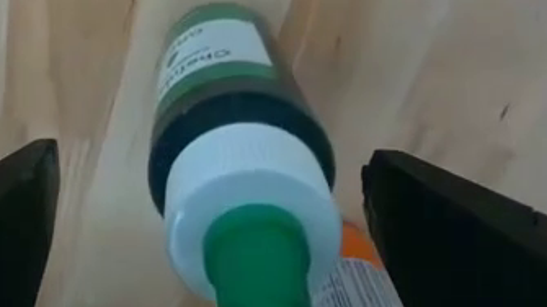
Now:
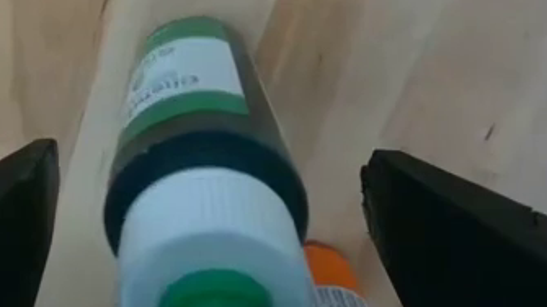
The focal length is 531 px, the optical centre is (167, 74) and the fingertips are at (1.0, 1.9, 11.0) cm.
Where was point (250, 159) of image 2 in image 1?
[278, 114]
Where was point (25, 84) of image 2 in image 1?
[61, 66]
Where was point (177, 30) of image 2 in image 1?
[205, 13]
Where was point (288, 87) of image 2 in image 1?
[308, 69]
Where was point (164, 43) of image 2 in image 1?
[193, 25]
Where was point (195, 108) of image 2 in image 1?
[227, 75]
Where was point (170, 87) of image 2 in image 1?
[203, 59]
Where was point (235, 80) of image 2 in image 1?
[263, 53]
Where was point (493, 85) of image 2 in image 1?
[507, 66]
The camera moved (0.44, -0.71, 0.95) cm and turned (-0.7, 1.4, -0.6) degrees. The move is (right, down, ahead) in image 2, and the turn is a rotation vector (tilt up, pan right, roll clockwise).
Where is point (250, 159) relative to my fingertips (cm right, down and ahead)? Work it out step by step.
Same point in image 1: (278, 114)
Lens distortion: small
Corrected for the turn = (278, 114) rotated by (0.7, -1.4, 0.6) degrees = (264, 108)
Disparity in y = 108 - 159 = -51 px
Pixels from centre = 108 - 74 = 34 px
Depth = (focal length * move down - pixels from centre * move ahead) / disparity = (531 * (-0.71) - 34 * 0.95) / (-51) = (-377.01 - 32.3) / (-51) = -409.31 / (-51) = 8.0 cm
Right of the camera = (x - centre x) * depth / focal length = (250 - 167) * 8.0 / 531 = 1.3 cm
Down from the camera = (y - centre y) * depth / focal length = (159 - 74) * 8.0 / 531 = 1.3 cm
From the fingertips = (right, down, depth) - fingertips = (1.3, 1.3, 8.0) - (1.0, 1.9, 11.0) = (0.3, -0.6, -3.0) cm
Between the fingers? maybe
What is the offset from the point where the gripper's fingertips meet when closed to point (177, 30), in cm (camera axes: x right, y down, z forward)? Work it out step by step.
Same point in image 1: (205, 13)
Lens distortion: small
Corrected for the turn = (205, 13) rotated by (0.7, -1.4, 0.6) degrees = (193, 7)
Disparity in y = 7 - 30 = -23 px
Pixels from centre = 7 - 74 = -67 px
Depth = (focal length * move down - pixels from centre * move ahead) / disparity = (531 * (-0.71) - (-67) * 0.95) / (-23) = (-377.01 - (-63.65)) / (-23) = -313.36 / (-23) = 13.6 cm
Right of the camera = (x - centre x) * depth / focal length = (177 - 167) * 13.6 / 531 = 0.3 cm
Down from the camera = (y - centre y) * depth / focal length = (30 - 74) * 13.6 / 531 = -1.1 cm
From the fingertips = (right, down, depth) - fingertips = (0.3, -1.1, 13.6) - (1.0, 1.9, 11.0) = (-0.7, -3.0, 2.6) cm
Between the fingers? no
